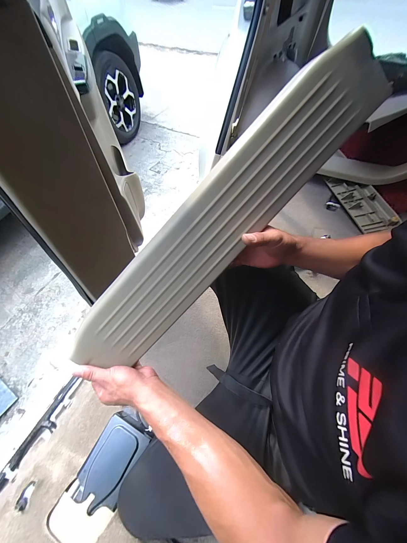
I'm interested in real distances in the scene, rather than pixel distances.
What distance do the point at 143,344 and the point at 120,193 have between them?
0.476 metres

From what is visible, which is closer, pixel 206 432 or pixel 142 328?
pixel 206 432

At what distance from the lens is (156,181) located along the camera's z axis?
1856 mm

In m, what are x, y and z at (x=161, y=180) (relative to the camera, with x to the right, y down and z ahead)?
(-0.391, -0.841, 1.855)

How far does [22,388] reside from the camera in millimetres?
1099

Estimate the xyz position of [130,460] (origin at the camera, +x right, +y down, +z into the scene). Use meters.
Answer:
(-0.178, 0.456, 0.486)

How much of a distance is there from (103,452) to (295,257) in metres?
0.638

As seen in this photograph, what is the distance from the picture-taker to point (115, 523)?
0.430 m

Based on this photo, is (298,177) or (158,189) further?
(158,189)

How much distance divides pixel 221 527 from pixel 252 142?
1.593ft

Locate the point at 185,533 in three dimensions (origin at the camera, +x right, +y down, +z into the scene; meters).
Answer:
(-0.034, 0.499, 0.383)

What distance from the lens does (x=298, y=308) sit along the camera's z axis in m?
0.405

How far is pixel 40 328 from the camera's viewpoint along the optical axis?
1262 millimetres

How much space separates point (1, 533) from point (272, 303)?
817 mm

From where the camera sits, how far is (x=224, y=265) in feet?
1.105

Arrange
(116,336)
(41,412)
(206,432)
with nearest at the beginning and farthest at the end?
(206,432) < (116,336) < (41,412)

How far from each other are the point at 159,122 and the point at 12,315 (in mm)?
2188

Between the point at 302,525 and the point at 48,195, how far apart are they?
665 mm

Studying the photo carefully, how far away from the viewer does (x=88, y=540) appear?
411mm

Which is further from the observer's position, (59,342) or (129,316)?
(59,342)

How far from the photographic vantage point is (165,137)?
2.106 m

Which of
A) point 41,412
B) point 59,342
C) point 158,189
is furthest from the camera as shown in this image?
point 158,189

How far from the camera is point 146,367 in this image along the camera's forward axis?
36.7 cm
